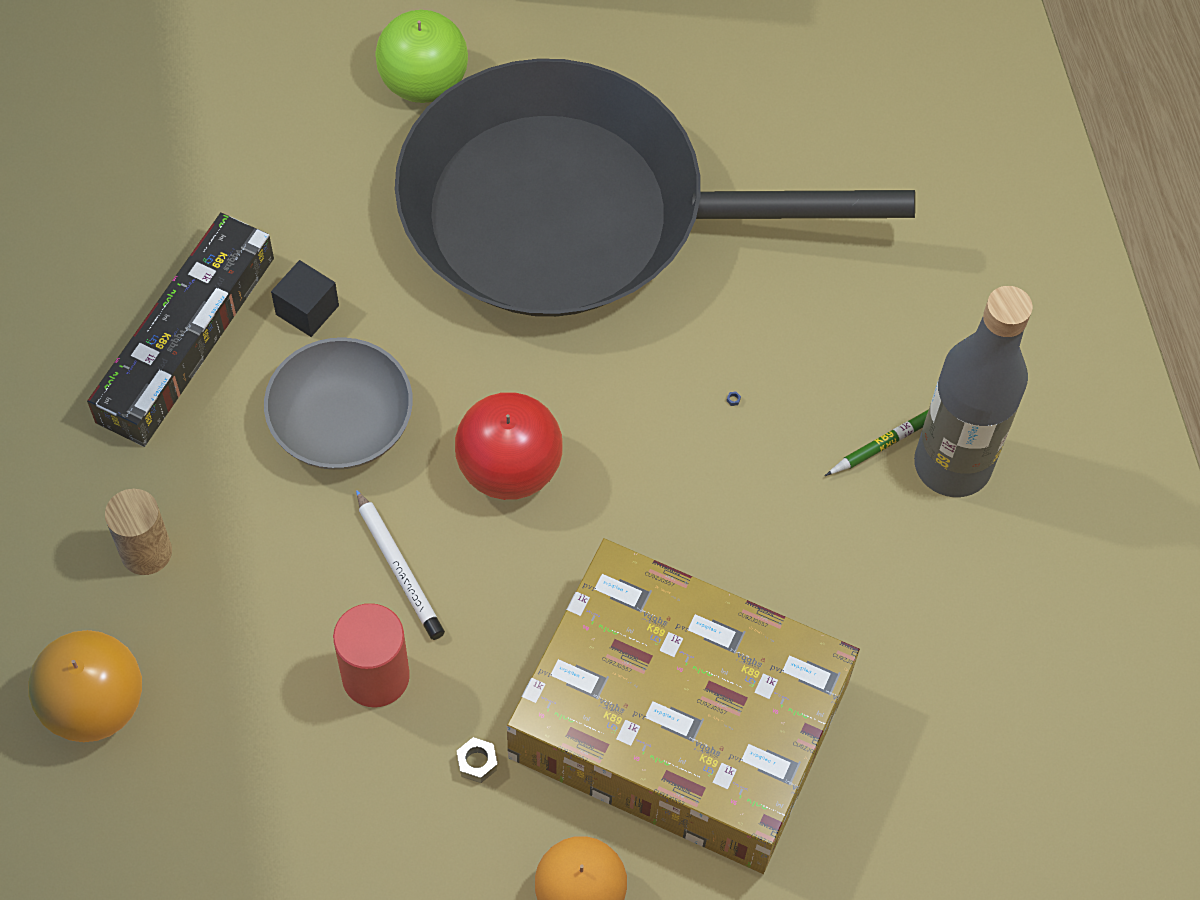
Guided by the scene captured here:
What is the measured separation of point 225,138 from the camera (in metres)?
1.82

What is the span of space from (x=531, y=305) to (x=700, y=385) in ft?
0.48

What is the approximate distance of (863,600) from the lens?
1.65 meters

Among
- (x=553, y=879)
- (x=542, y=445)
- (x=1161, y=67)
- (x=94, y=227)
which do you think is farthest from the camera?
(x=1161, y=67)

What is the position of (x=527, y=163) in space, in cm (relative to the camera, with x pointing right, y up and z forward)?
(-5.9, 23.2, 181.3)

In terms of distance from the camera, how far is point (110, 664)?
1.54 meters

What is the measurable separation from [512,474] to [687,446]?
153 millimetres

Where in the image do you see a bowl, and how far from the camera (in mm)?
[338, 403], 1708 mm

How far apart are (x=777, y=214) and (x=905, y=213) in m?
0.10

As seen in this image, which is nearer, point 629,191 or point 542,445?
point 542,445

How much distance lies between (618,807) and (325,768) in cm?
20.8

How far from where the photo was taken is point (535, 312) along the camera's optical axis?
1701mm

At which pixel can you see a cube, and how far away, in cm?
[305, 298], 171.4 cm

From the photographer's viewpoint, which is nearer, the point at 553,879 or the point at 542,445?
the point at 553,879

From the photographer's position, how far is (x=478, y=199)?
5.893 feet

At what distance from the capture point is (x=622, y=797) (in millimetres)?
1545

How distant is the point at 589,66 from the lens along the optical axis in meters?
1.81

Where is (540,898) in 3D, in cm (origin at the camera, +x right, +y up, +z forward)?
(-4.0, -30.0, 150.1)

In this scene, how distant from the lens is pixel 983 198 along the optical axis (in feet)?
5.95
